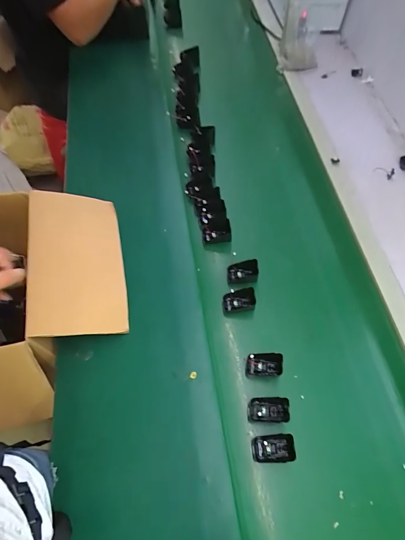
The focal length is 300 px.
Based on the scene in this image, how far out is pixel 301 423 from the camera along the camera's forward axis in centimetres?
54.9

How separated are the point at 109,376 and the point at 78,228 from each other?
14.59 inches

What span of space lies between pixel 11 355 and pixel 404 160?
3.561 feet

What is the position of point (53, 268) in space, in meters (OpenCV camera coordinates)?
(-0.348, 0.008, 0.734)

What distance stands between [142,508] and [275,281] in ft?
1.785

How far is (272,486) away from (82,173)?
150.4 cm

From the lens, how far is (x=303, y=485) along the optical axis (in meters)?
0.478

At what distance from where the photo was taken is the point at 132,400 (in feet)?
1.760

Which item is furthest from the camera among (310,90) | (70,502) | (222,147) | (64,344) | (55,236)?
(222,147)

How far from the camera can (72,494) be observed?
1.515 feet

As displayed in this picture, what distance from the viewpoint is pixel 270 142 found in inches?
52.46

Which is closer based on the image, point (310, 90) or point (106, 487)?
point (106, 487)

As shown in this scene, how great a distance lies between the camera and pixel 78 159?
1481 mm

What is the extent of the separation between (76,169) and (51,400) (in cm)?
122.5

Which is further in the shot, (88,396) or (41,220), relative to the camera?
(41,220)

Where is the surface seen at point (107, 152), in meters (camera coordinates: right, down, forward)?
(-0.403, -0.479, 1.419)

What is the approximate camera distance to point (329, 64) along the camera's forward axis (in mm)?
1187

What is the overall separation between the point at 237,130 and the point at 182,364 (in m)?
1.129

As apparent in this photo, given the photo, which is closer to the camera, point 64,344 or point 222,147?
point 64,344

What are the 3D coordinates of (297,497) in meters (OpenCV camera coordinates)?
(0.173, 0.416, 0.469)

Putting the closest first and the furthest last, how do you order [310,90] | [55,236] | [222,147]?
[55,236] → [310,90] → [222,147]

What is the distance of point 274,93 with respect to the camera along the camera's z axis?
1.169 m

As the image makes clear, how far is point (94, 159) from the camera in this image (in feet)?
4.778
